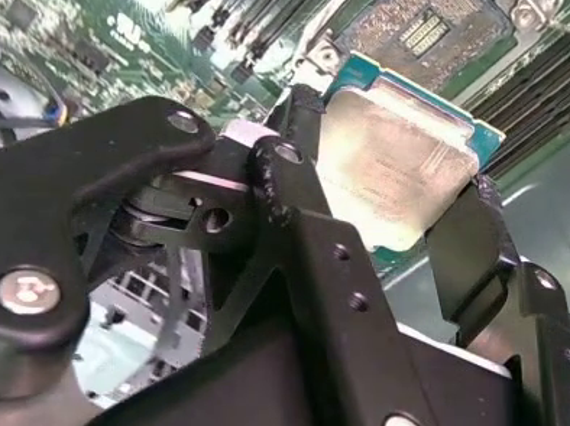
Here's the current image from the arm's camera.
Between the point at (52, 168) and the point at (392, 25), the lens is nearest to the point at (52, 168).
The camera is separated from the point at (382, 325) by 7.6 cm.
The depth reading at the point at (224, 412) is 6.4 cm.
